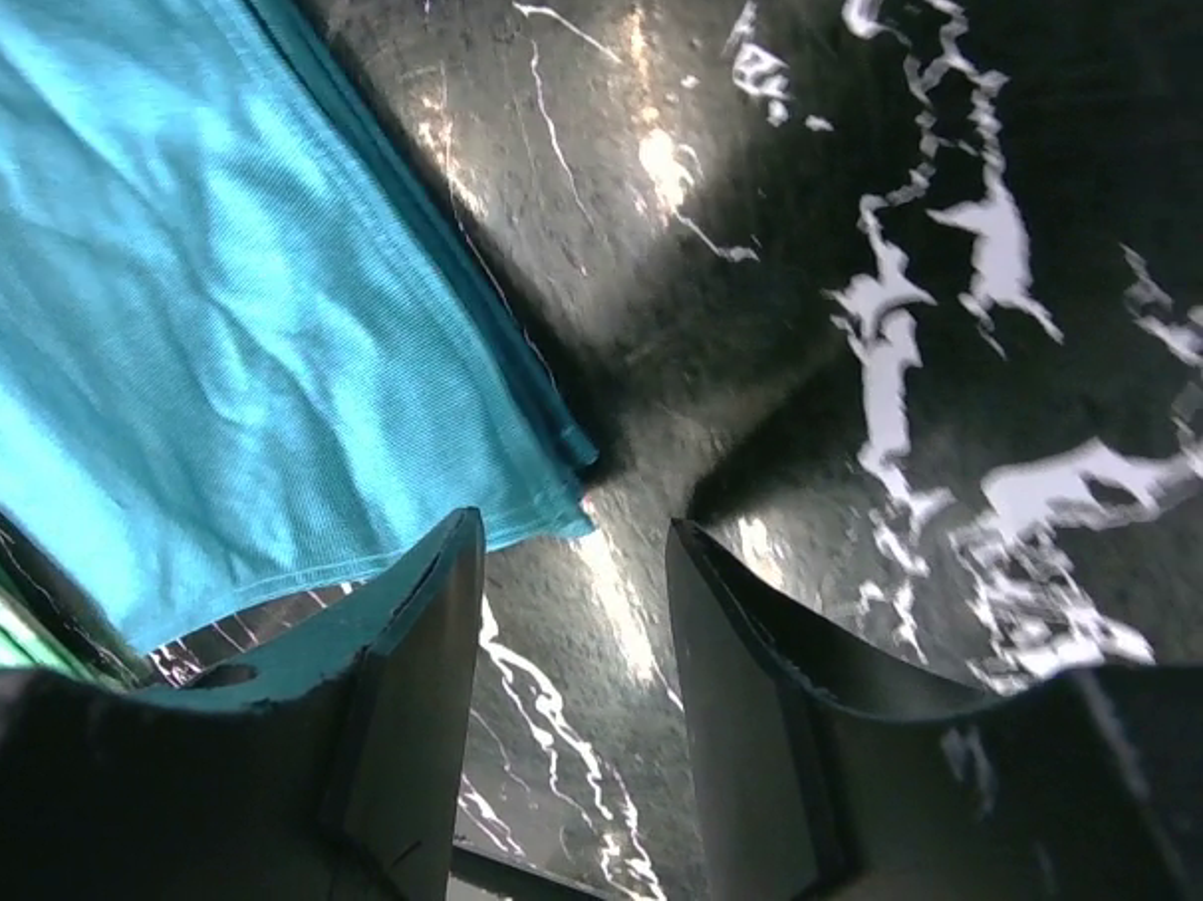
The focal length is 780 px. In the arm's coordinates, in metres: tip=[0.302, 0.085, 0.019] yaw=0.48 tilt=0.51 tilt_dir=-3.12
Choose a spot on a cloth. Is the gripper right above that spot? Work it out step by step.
Cloth: pixel (231, 366)
Where the gripper would land: (587, 504)
Offset right in the image ~ -0.090 m
Offset up in the image ~ 0.010 m
Image right, in the arm's axes = (cos(yaw), sin(yaw)) = (cos(0.48), sin(0.48)) = (0.887, 0.462)
Image up, in the arm's axes = (-sin(yaw), cos(yaw)) = (-0.462, 0.887)
Move = offset right * image right + offset up * image up = -0.090 * (0.887, 0.462) + 0.010 * (-0.462, 0.887) = (-0.084, -0.033) m
Goal = tip + move = (0.302, 0.085) + (-0.084, -0.033) = (0.218, 0.052) m
Length of the move = sqrt((-0.084)**2 + (-0.033)**2) = 0.090 m
Lined up (within 0.02 m)? 0.090 >= 0.02, so no
